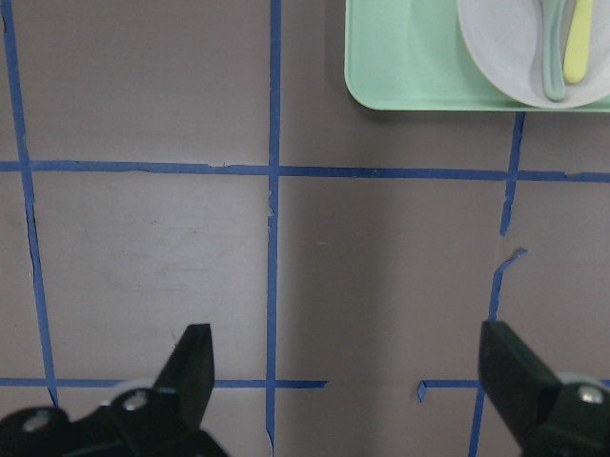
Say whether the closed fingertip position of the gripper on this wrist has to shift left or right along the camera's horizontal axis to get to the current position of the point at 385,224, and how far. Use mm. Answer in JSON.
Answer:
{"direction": "right", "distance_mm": 62}

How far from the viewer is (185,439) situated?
8.0 centimetres

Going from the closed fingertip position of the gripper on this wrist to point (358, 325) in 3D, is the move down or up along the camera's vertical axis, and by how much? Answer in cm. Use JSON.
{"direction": "down", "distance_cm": 6.7}

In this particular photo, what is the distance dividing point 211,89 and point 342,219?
17.7 centimetres

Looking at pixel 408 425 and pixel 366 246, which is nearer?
pixel 366 246

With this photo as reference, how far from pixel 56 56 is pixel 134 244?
18.5cm

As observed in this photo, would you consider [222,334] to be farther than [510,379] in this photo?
Yes

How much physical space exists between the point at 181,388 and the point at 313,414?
42.9cm

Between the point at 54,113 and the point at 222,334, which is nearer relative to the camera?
the point at 54,113

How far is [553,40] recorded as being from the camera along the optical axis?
1.350 ft

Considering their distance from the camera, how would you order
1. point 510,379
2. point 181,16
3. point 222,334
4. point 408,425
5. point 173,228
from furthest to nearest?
point 408,425
point 222,334
point 173,228
point 181,16
point 510,379

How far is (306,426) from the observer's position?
0.507 metres

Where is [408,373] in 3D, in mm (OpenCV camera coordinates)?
(106, 164, 496)

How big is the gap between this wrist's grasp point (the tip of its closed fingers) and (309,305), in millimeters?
314

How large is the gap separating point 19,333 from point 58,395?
8.1cm

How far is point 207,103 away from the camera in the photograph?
416mm

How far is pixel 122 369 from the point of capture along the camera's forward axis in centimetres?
48.0

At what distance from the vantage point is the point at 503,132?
1.424 ft

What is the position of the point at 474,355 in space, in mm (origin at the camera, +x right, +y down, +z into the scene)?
(179, 143, 493)

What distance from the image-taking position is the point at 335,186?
44.0 centimetres

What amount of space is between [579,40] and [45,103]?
0.493 m

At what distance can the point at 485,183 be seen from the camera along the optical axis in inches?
17.55

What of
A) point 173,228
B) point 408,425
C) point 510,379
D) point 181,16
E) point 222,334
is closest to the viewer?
point 510,379

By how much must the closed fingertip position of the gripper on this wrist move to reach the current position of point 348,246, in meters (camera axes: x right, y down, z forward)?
(0.025, -0.019, 0.297)

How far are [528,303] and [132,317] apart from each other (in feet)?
1.380

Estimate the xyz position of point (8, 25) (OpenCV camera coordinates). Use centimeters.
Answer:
(-27.0, -17.9, 39.3)

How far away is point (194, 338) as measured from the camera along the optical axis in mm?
132
